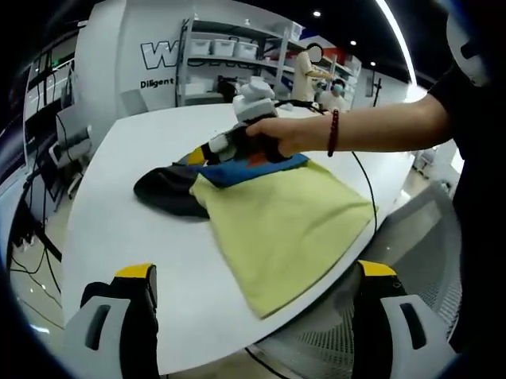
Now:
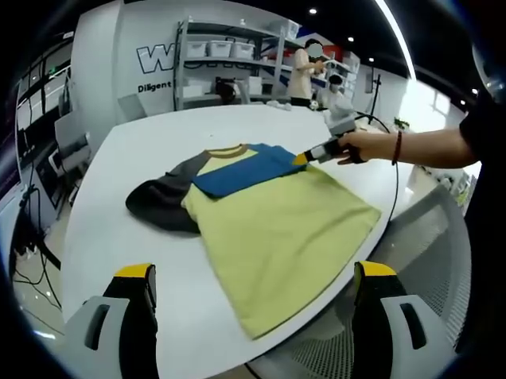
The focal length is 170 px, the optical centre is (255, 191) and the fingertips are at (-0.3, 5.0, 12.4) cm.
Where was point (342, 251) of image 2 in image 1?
[341, 239]
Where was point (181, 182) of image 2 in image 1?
[189, 171]
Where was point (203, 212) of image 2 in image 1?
[210, 200]
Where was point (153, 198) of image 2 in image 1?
[161, 184]
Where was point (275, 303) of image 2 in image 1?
[281, 283]
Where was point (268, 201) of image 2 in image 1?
[272, 191]
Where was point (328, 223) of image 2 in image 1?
[329, 214]
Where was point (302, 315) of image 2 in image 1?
[306, 296]
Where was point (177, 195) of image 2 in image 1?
[185, 183]
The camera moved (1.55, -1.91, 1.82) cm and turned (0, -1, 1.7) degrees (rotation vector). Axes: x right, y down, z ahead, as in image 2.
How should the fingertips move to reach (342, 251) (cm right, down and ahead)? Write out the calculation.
Same point in image 1: (341, 239)
Lens distortion: too large to triangulate
Depth ≈ 24.4 cm
Right of the camera ≈ 14.5 cm
Down from the camera ≈ 10.1 cm
Offset = (right, down, depth) - fingertips = (14.5, 10.1, 24.4) - (-0.3, 5.0, 12.4) = (14.8, 5.1, 12.0) cm
Is that point where the fingertips would close? no
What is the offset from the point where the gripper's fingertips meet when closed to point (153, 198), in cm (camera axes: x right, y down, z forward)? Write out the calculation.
Same point in image 1: (161, 184)
Lens distortion: too large to triangulate
Depth ≈ 27.0 cm
Right of the camera ≈ -18.9 cm
Down from the camera ≈ 1.3 cm
Offset = (right, down, depth) - fingertips = (-18.9, 1.3, 27.0) - (-0.3, 5.0, 12.4) = (-18.6, -3.7, 14.6) cm
Is that point where the fingertips would close? no
